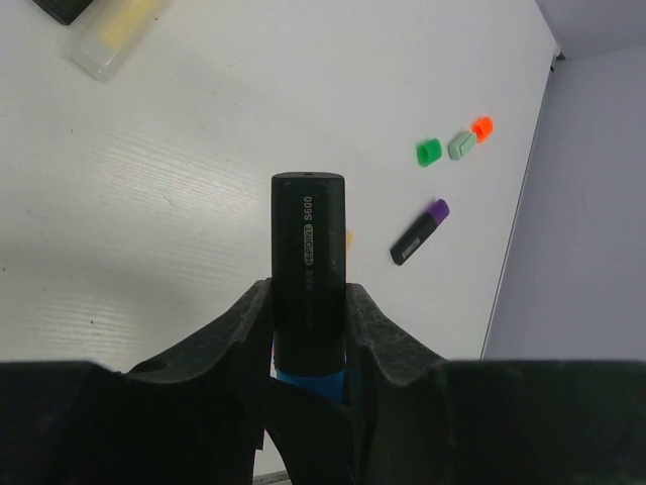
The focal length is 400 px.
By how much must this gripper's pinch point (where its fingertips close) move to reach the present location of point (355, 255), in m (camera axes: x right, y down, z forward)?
(0.037, -0.009, 0.269)

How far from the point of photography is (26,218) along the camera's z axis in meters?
0.227

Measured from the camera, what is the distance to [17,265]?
8.94 inches

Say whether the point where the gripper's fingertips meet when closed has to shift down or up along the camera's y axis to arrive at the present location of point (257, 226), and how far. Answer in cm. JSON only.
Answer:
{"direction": "up", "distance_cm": 3.4}

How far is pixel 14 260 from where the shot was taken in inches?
8.90

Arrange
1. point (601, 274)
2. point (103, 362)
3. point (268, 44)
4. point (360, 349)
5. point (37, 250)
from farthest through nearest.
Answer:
point (601, 274) → point (268, 44) → point (103, 362) → point (37, 250) → point (360, 349)

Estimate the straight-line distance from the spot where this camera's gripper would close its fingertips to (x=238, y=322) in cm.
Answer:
5.0

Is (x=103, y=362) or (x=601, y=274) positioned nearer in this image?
(x=103, y=362)

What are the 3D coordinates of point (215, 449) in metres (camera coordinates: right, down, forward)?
(-0.019, 0.034, 0.067)

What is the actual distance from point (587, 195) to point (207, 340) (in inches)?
29.45

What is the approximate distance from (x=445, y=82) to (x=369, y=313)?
45.4 centimetres

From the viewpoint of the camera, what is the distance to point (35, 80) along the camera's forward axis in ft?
0.724

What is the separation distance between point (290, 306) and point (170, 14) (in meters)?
0.235

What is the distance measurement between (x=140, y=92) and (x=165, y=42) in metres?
0.038

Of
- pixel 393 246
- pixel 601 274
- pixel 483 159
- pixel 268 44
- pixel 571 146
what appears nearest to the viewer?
pixel 268 44

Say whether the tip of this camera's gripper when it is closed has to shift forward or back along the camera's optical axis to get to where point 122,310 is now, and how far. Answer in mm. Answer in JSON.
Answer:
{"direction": "forward", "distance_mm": 120}

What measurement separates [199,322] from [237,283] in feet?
0.142

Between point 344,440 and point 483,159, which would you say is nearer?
point 344,440

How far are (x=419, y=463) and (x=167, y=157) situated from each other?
10.97 inches

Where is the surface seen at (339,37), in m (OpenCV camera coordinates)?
(0.013, -0.194, 0.362)

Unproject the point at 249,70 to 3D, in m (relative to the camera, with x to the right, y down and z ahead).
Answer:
(-0.059, -0.139, 0.307)

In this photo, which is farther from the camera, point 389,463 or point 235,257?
point 235,257

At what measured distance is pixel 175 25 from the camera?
0.266 m

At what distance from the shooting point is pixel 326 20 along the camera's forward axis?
35.0cm

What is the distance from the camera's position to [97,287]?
257 mm

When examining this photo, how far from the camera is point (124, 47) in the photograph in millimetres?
246

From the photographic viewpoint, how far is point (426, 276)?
515 mm
